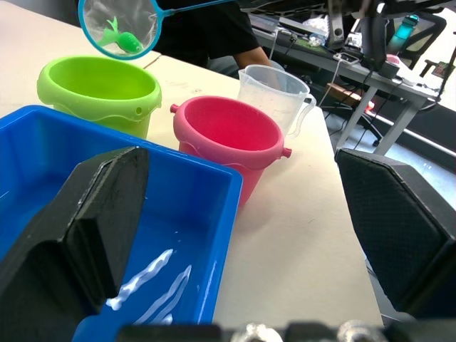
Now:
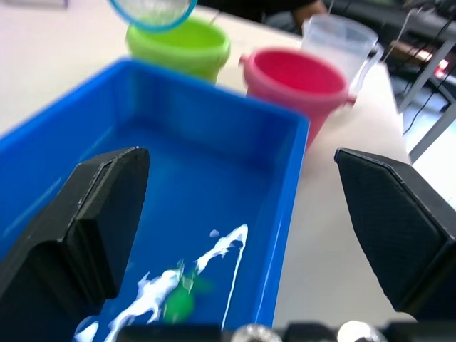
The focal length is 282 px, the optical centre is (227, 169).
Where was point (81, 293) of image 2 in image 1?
on the gripper
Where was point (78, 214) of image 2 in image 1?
on the gripper
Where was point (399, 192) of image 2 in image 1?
on the gripper
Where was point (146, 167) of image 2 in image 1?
on the gripper
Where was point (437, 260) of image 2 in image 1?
on the gripper
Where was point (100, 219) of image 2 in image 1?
on the gripper
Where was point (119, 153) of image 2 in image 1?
on the gripper
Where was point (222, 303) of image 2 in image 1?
out of view
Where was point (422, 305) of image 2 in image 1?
on the gripper
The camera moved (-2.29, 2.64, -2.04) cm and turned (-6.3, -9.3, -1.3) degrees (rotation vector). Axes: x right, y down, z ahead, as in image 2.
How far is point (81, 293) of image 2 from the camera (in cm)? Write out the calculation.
Match in image 1: it moves with the camera, so can't triangulate
Depth by eye ≈ 6.3 cm
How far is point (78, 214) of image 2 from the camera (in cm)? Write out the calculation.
Match in image 1: it moves with the camera, so can't triangulate
Depth by eye ≈ 5.8 cm
